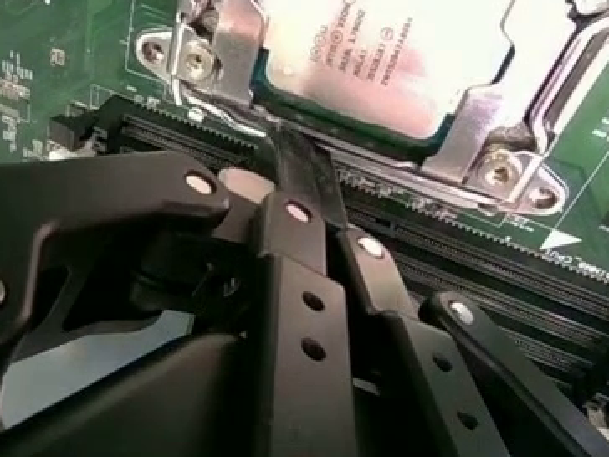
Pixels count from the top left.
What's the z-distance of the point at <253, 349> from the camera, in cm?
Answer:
Somewhere near 8.5 cm.
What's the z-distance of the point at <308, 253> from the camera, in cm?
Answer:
Somewhere near 11.1 cm.
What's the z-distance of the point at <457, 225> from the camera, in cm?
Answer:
Somewhere near 16.3 cm.
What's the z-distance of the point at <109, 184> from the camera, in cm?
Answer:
Somewhere near 9.9 cm.
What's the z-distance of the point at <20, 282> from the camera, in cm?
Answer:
Somewhere near 7.4 cm.
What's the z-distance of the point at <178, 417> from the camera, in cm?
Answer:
Somewhere near 7.5 cm.
